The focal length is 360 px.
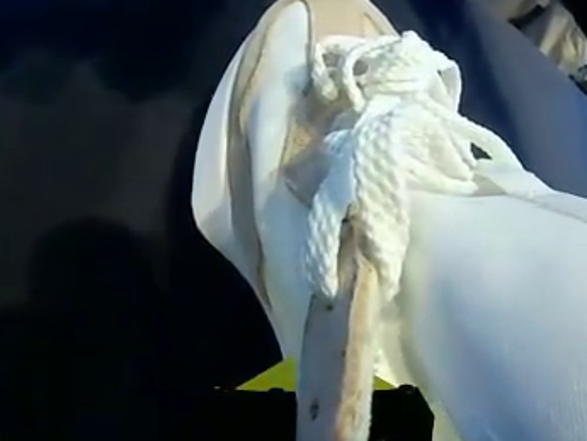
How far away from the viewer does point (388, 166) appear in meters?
0.077

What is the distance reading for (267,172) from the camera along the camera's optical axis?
106 mm

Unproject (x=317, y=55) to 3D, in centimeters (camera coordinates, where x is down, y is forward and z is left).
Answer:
(-5.2, 10.6, -0.7)

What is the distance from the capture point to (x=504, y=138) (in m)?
0.345

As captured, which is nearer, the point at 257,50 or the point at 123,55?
the point at 257,50

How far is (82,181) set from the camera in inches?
7.13

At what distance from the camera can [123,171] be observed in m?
0.192

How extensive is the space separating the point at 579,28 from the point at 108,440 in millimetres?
1154

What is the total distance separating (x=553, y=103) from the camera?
440 mm

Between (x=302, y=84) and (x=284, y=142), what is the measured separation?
0.020m

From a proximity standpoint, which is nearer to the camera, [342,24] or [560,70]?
[342,24]

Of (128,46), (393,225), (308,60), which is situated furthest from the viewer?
(128,46)

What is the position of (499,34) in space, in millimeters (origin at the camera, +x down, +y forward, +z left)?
(-268, 405, -292)

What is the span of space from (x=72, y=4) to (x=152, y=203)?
16.7cm

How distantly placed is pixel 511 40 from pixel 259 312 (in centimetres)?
52.1

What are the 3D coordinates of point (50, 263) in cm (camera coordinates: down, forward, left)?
(2.4, 16.6, 13.6)

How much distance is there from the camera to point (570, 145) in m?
0.437

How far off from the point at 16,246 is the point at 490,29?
566mm

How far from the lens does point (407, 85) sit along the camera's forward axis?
3.67 inches

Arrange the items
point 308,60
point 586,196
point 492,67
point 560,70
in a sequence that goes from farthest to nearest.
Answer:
point 560,70 → point 586,196 → point 492,67 → point 308,60

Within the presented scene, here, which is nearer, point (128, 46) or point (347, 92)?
point (347, 92)

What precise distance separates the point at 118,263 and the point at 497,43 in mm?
510

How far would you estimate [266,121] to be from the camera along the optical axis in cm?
11.0
